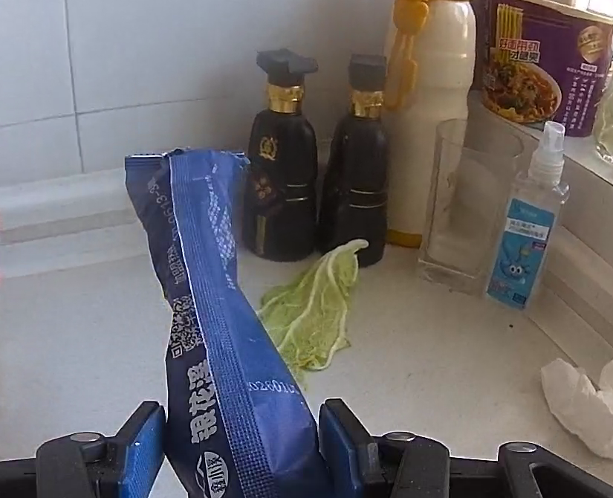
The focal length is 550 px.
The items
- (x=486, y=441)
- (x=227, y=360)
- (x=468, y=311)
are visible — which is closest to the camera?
(x=227, y=360)

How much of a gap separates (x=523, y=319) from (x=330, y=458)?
0.308 meters

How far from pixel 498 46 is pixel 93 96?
0.307 m

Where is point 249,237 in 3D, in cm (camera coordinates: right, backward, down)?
(-4.3, -42.3, -0.9)

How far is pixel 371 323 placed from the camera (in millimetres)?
362

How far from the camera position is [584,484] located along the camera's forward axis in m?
0.074

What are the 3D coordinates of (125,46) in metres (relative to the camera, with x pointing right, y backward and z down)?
(-0.122, -0.354, -0.142)

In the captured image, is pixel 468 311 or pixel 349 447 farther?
pixel 468 311

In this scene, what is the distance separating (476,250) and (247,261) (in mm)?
168

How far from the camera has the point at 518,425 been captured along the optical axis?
291 mm

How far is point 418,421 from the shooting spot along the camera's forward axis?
0.957ft

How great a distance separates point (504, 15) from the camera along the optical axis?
383 millimetres

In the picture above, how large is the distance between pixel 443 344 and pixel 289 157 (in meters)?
0.160

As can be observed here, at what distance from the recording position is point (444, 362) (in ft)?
1.095

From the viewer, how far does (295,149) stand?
0.374 m

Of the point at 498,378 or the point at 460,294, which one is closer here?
the point at 498,378

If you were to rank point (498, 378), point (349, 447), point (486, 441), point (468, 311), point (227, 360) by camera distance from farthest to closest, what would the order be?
point (468, 311) → point (498, 378) → point (486, 441) → point (227, 360) → point (349, 447)

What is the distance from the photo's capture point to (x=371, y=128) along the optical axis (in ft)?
1.229

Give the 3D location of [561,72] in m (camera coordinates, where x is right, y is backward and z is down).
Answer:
(0.194, -0.375, -0.134)

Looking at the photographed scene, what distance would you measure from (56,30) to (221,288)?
282 millimetres

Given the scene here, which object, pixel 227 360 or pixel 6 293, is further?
pixel 6 293

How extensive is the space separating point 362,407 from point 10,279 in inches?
10.57

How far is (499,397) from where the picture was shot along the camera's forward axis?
1.020ft
